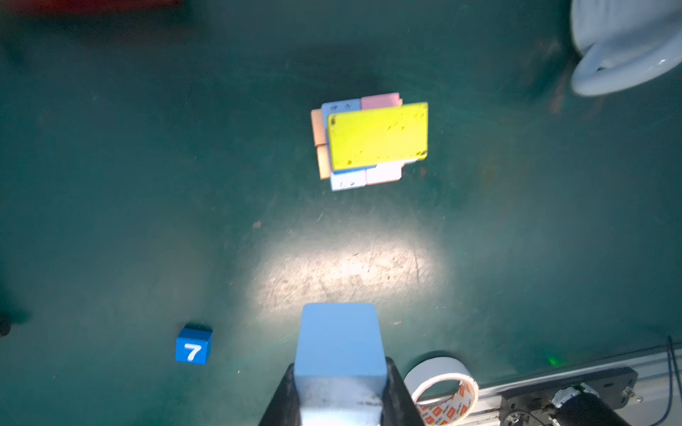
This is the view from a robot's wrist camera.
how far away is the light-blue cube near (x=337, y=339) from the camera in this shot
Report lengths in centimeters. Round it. About 9 centimetres
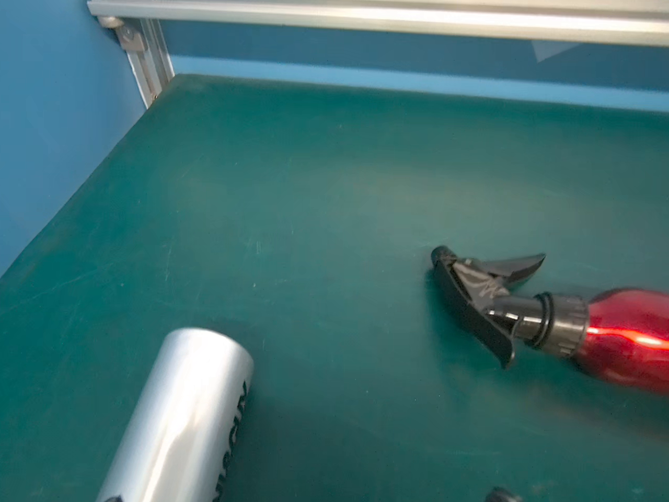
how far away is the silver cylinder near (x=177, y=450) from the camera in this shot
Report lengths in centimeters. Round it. About 12 centimetres
